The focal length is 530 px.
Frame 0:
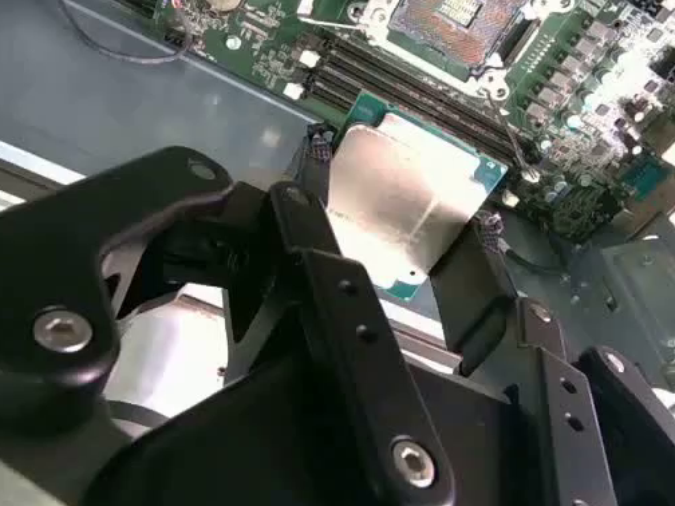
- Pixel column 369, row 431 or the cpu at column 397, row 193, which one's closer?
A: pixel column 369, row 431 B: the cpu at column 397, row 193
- A: pixel column 369, row 431
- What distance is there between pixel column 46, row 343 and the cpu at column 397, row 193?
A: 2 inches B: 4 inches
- B: 4 inches
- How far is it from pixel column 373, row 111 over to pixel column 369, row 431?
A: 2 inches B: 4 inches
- B: 4 inches
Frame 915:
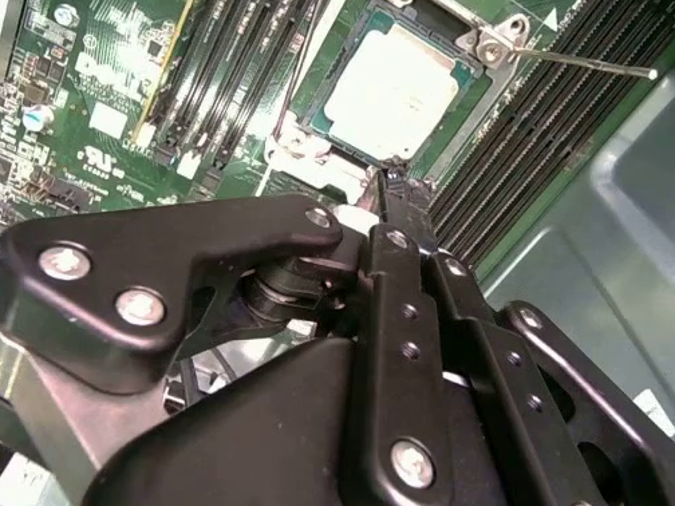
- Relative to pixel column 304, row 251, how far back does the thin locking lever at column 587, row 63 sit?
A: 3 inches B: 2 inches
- B: 2 inches
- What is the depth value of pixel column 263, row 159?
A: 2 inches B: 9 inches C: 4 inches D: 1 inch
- B: 9 inches
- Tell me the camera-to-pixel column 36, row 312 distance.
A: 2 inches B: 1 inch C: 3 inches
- C: 3 inches
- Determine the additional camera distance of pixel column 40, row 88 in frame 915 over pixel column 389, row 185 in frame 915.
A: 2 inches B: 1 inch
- A: 2 inches
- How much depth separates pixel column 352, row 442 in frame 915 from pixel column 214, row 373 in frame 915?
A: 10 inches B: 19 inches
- A: 10 inches
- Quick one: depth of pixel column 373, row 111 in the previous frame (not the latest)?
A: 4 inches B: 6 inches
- B: 6 inches
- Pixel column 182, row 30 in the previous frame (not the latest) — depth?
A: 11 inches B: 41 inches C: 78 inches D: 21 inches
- A: 11 inches
